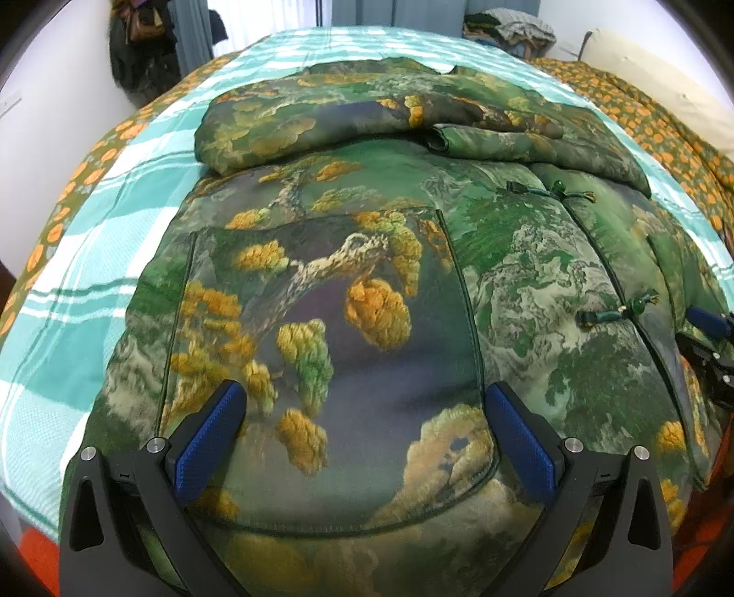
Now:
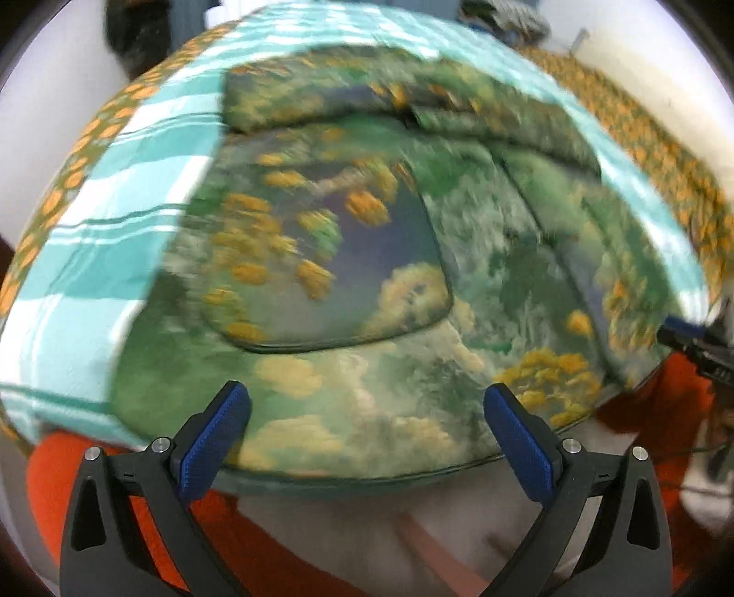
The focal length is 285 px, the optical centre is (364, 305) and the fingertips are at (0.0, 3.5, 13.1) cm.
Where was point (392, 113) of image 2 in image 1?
[408, 134]
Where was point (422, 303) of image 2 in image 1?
[461, 467]
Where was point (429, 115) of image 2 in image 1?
[459, 133]
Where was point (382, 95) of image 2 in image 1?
[394, 110]
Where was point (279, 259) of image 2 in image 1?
[256, 405]
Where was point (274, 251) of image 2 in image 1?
[250, 392]
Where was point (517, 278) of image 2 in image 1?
[587, 399]
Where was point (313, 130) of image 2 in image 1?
[306, 166]
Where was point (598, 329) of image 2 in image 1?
[687, 427]
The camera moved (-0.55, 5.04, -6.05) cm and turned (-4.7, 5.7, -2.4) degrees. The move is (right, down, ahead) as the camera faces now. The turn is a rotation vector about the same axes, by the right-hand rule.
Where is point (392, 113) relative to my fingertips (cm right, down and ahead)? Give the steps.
In image 1: (408, 134)
Lens distortion: too large to triangulate
Depth ≈ 23.7 cm
Right of the camera ≈ 2.7 cm
Down from the camera ≈ -19.3 cm
From the fingertips = (right, down, depth) − fingertips = (2.7, -19.3, 23.7) − (0.0, 3.5, 13.1) = (2.7, -22.8, 10.6) cm
Between the fingers? no
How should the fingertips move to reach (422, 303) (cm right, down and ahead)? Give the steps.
In image 1: (461, 467)
Lens distortion: too large to triangulate
Depth ≈ 15.0 cm
Right of the camera = (x − centre x) × depth ÷ focal length = (422 − 364) × 15.0 ÷ 285 = 3.1 cm
Down from the camera = (y − centre y) × depth ÷ focal length = (303 − 305) × 15.0 ÷ 285 = -0.1 cm
From the fingertips = (right, down, depth) − fingertips = (3.1, -0.1, 15.0) − (0.0, 3.5, 13.1) = (3.1, -3.6, 1.9) cm
Between the fingers? no
